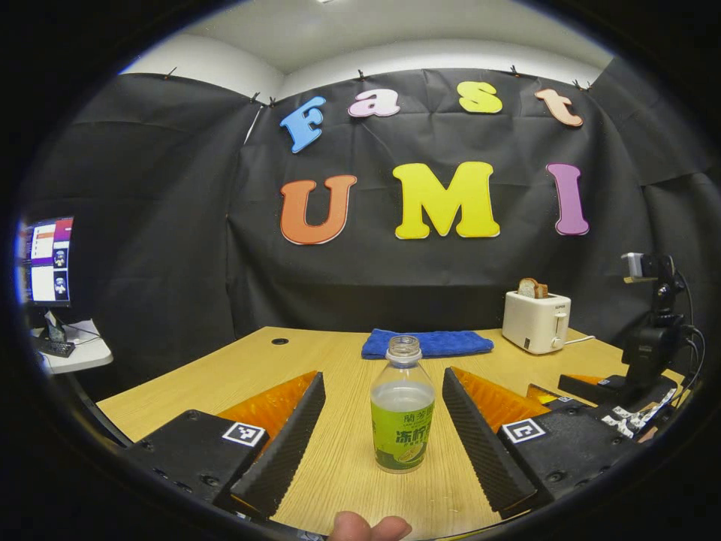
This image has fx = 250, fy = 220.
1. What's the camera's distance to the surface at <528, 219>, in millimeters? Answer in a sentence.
The estimated depth of the surface at <528, 219> from the camera is 618 millimeters.
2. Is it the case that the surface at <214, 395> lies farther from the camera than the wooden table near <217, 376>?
No.
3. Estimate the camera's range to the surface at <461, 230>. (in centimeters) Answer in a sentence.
The distance from the camera to the surface at <461, 230> is 67.3 centimeters.
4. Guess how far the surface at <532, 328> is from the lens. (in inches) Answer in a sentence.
The surface at <532, 328> appears at a camera distance of 17.5 inches.
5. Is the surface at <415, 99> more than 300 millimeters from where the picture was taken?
Yes.
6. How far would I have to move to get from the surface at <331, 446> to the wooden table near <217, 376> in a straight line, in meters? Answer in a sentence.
The 3D distance between the surface at <331, 446> and the wooden table near <217, 376> comes to 0.320 meters.
